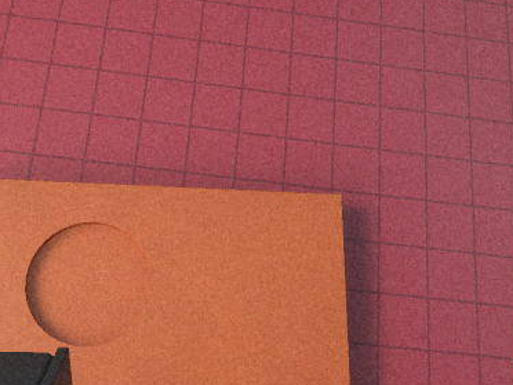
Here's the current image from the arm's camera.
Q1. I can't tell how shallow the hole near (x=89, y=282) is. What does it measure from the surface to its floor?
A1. 0.4 centimeters.

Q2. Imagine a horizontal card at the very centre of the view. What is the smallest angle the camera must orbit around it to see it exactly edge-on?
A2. 71°.

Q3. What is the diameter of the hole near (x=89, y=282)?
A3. 5.2 centimeters.

